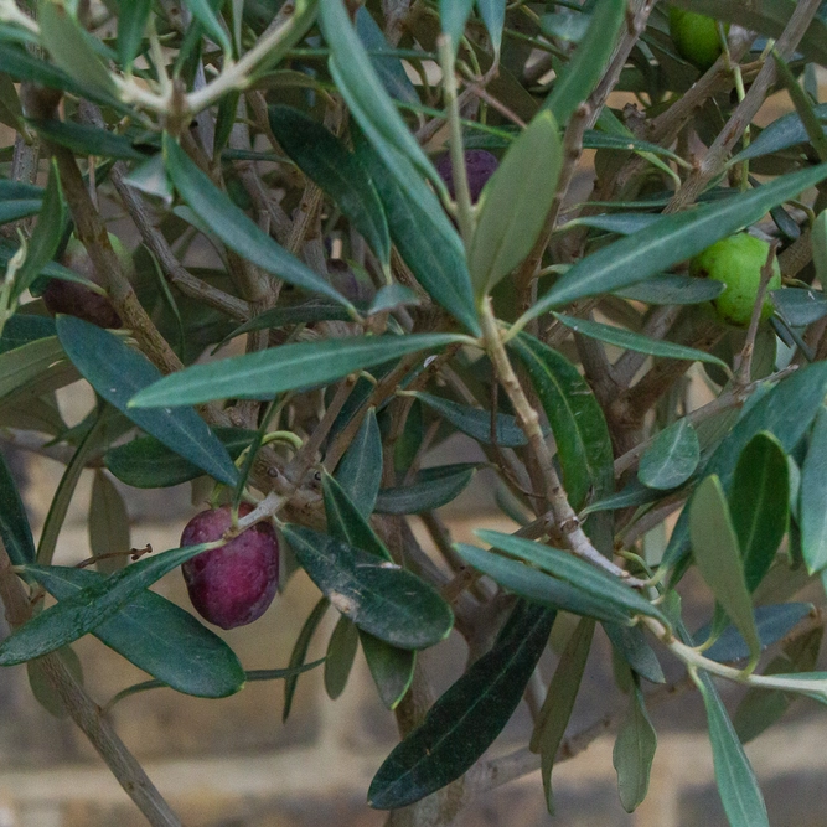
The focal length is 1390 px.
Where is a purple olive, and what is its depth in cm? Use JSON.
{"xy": [231, 569], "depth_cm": 26.2}
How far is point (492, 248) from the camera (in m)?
0.198
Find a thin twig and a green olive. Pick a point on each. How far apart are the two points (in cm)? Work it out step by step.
Thin twig: at (542, 453), depth ≈ 22.9 cm
Green olive: at (737, 277), depth ≈ 28.3 cm
Offset in the image plane ≈ 5.6 cm
Depth offset = 28.3 − 22.9 = 5.4 cm
Total distance = √(offset in the image plane² + depth offset²) = √(5.6² + 5.4²) = 7.8 cm
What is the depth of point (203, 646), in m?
0.249
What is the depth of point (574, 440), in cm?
24.1
